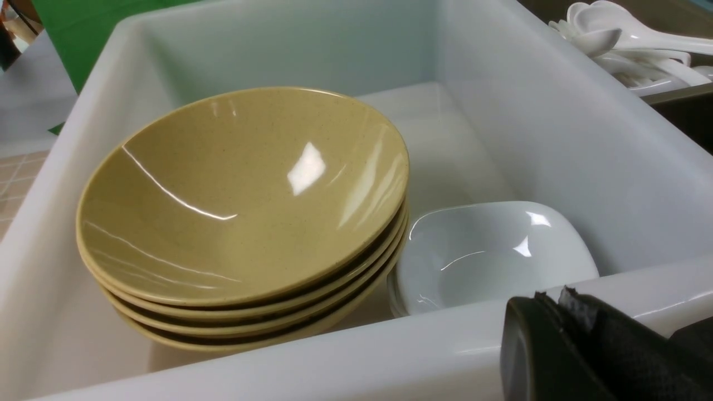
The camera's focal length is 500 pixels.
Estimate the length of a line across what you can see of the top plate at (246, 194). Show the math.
True span ≈ 21.0 cm
Opposite edges: (77, 219), (408, 175)
Span in the image = √((408 − 77)² + (219 − 175)²) = 334 px
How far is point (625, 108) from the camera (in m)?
0.312
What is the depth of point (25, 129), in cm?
80.6
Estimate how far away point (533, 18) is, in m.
0.430
